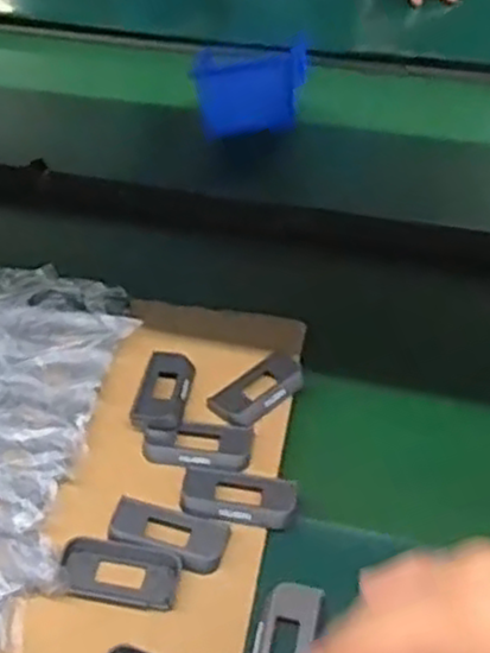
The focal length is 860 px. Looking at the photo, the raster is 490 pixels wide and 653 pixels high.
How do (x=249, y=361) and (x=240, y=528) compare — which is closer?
(x=240, y=528)

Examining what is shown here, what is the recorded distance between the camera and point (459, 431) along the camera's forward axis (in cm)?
60.0

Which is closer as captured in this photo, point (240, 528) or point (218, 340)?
point (240, 528)

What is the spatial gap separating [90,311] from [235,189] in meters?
0.37

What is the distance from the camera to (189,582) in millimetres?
520

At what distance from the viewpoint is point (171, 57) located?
3.477ft

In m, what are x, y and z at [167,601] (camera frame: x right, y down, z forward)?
(-0.047, 0.166, 0.510)

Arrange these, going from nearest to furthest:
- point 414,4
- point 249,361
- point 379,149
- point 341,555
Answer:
point 341,555, point 249,361, point 379,149, point 414,4

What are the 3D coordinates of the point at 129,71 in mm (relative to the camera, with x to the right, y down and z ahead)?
(-139, -303, 1039)

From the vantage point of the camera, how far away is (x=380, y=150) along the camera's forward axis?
0.95 metres

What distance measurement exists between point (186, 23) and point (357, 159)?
621 millimetres

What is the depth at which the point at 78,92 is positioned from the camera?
1.02 m

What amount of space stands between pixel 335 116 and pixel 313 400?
47.8cm

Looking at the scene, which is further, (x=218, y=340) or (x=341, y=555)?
(x=218, y=340)

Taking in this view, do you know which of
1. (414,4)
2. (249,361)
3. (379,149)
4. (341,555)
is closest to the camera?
(341,555)

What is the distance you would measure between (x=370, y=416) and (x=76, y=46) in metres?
0.69

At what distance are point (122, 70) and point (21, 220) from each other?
260 millimetres

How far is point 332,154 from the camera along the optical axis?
3.139 feet

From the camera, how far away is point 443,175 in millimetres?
947

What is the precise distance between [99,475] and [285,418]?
14.0cm

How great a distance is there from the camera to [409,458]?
0.60 m

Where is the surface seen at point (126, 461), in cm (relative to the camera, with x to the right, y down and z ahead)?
(-8.1, 9.2, 57.8)

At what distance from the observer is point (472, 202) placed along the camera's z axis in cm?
94.9
